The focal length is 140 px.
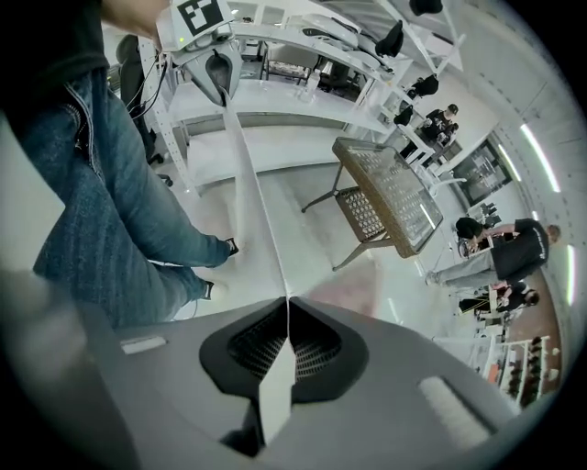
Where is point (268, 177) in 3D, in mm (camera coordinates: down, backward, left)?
(-477, -1190, 215)

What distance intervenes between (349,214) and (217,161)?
1.013 metres

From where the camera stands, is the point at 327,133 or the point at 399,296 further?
the point at 327,133

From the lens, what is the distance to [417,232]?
45.2 centimetres

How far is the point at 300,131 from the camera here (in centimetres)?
131.9

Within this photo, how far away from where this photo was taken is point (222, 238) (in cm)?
88.7

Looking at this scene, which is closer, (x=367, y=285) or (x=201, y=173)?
(x=201, y=173)

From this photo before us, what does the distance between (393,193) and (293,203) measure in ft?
2.496

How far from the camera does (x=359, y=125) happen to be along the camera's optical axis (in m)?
0.932

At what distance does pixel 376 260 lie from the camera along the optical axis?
3.692ft

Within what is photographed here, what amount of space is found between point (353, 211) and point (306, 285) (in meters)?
0.576

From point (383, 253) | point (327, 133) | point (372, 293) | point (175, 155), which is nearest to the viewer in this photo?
point (175, 155)

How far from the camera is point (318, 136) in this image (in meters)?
1.374

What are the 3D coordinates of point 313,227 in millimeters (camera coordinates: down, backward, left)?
(-29, -1095, -167)

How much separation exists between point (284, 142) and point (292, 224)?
785 millimetres

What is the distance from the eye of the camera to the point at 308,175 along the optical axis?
4.320ft

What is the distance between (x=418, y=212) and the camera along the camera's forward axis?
0.517 m

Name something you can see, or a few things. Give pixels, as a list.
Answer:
- tablecloth (253, 212)
